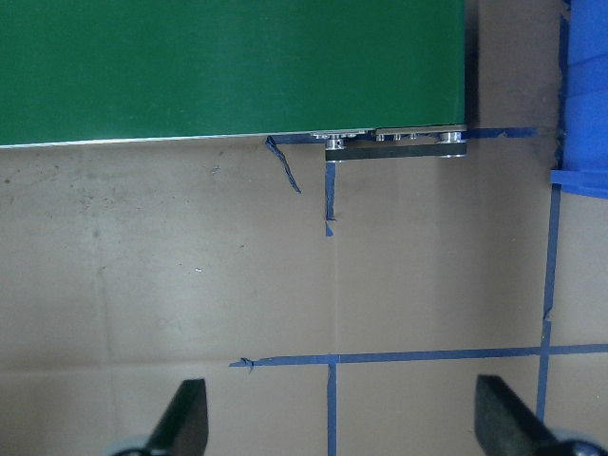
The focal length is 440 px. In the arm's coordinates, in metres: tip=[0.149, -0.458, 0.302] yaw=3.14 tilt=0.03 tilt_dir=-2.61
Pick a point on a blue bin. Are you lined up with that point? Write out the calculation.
Blue bin: pixel (583, 175)
Spot straight below the gripper: (310, 255)
Error right in the image ≈ 0.253 m
Error up in the image ≈ 0.076 m
Image right, in the arm's axes = (cos(yaw), sin(yaw)) = (cos(3.14), sin(3.14)) = (-1.000, 0.002)
Image up, in the arm's axes = (-sin(yaw), cos(yaw)) = (-0.002, -1.000)
Move = error right * image right + error up * image up = 0.253 * (-1.000, 0.002) + 0.076 * (-0.002, -1.000) = (-0.253, -0.075) m
Target = tip + move = (0.149, -0.458) + (-0.253, -0.075) = (-0.104, -0.533) m
Distance to move = sqrt((-0.253)^2 + (-0.075)^2) = 0.264 m
Lined up (within 0.02 m)? 0.264 >= 0.02, so no
